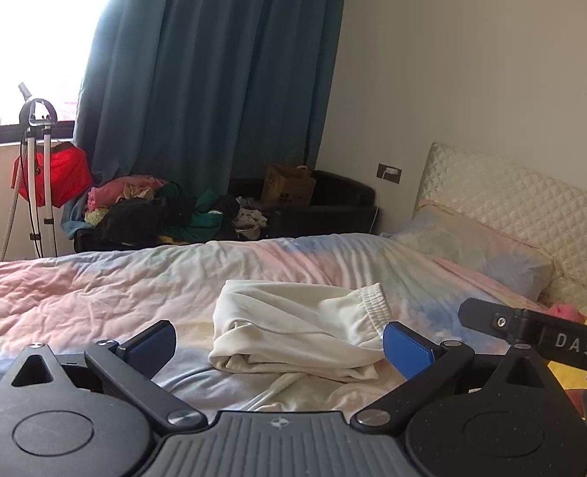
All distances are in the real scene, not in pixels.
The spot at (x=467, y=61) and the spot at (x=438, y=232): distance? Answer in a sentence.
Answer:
The estimated distance from the spot at (x=438, y=232) to the spot at (x=467, y=61) is 0.90 metres.
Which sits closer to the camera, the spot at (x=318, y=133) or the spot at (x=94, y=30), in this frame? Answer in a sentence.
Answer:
When the spot at (x=318, y=133) and the spot at (x=94, y=30) are compared by distance to the camera, the closer is the spot at (x=94, y=30).
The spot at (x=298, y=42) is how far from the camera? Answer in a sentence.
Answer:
The estimated depth of the spot at (x=298, y=42) from the camera is 1.84 metres.
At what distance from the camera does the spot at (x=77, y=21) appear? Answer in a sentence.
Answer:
The spot at (x=77, y=21) has a depth from the camera of 1.23 metres.
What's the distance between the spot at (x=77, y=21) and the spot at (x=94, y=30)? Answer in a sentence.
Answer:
The distance from the spot at (x=77, y=21) to the spot at (x=94, y=30) is 0.25 metres.
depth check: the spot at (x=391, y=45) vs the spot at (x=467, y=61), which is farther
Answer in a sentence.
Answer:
Of the spot at (x=391, y=45) and the spot at (x=467, y=61), the one farther from the camera is the spot at (x=391, y=45).
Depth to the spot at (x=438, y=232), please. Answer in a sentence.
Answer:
As far as I can tell, the spot at (x=438, y=232) is 1.25 metres from the camera.
